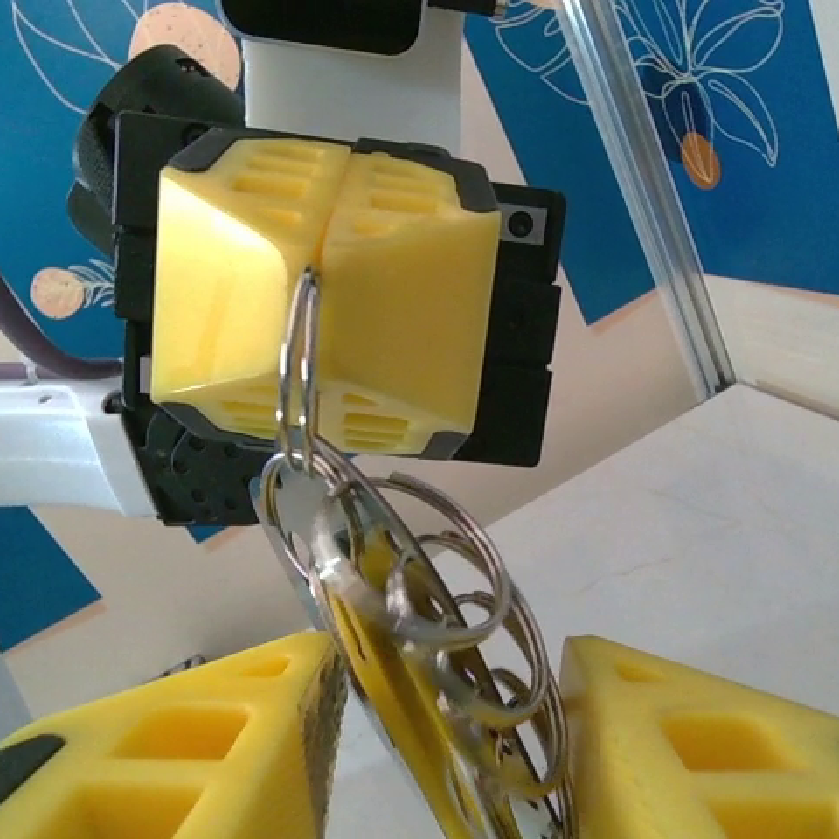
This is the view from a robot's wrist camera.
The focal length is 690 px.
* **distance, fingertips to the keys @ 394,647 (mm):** 20
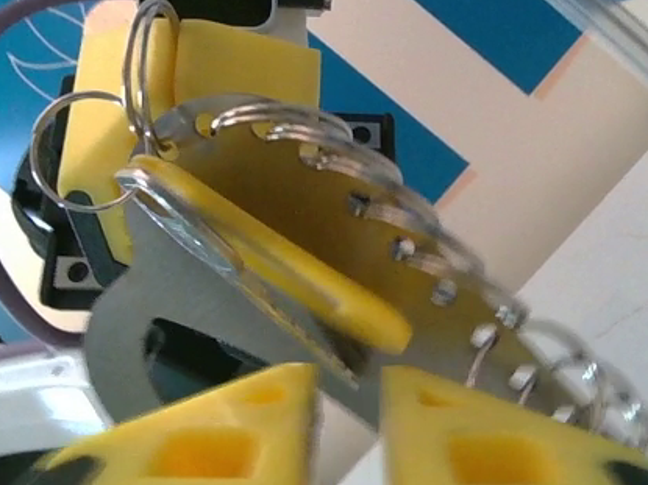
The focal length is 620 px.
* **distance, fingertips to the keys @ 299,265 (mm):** 21
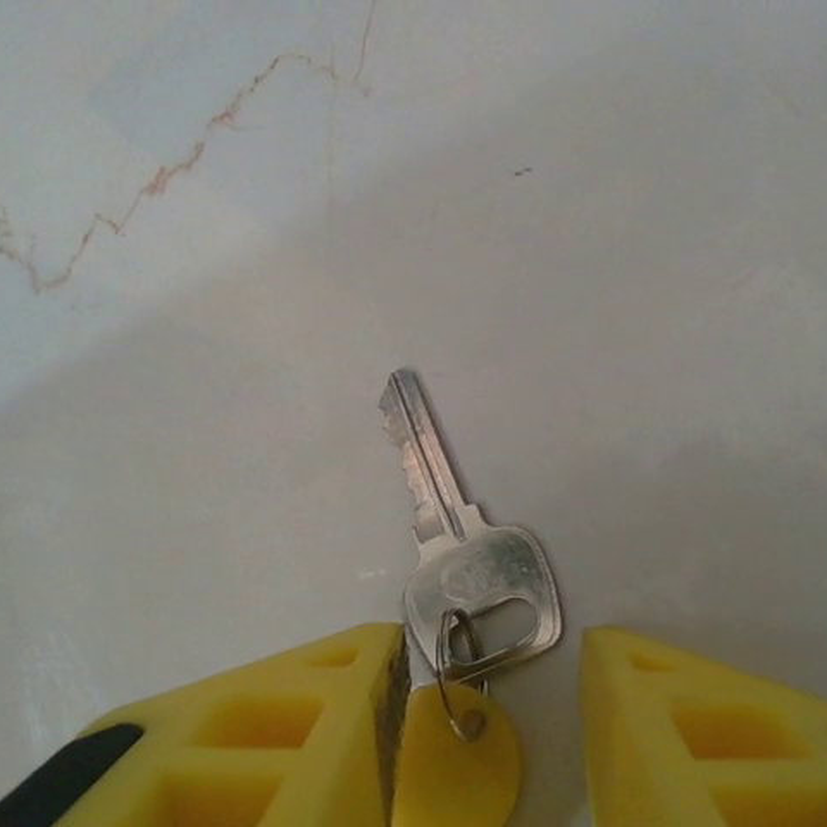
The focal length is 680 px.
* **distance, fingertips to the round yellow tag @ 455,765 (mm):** 19
